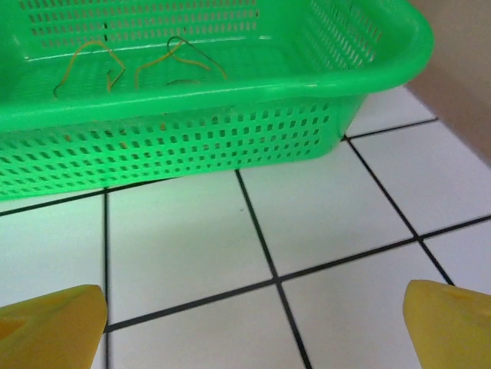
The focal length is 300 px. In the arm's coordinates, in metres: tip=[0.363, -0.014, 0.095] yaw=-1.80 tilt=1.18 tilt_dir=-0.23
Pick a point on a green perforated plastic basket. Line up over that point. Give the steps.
Green perforated plastic basket: pixel (191, 138)
Spot straight below the gripper: (253, 360)
Error right in the picture ≈ -0.034 m
Error up in the picture ≈ 0.105 m
Picture right, in the arm's axes = (cos(yaw), sin(yaw)) = (cos(-1.80), sin(-1.80)) = (-0.227, -0.974)
Picture up, in the arm's axes = (-sin(yaw), cos(yaw)) = (0.974, -0.227)
Move = error right × picture right + error up × picture up = -0.034 × (-0.227, -0.974) + 0.105 × (0.974, -0.227) = (0.110, 0.009) m
Goal = tip + move = (0.363, -0.014) + (0.110, 0.009) = (0.473, -0.005) m
Distance to move = √(0.110² + 0.009²) = 0.110 m
Lined up before moving (within 0.02 m)? 0.110 ≥ 0.02, so no
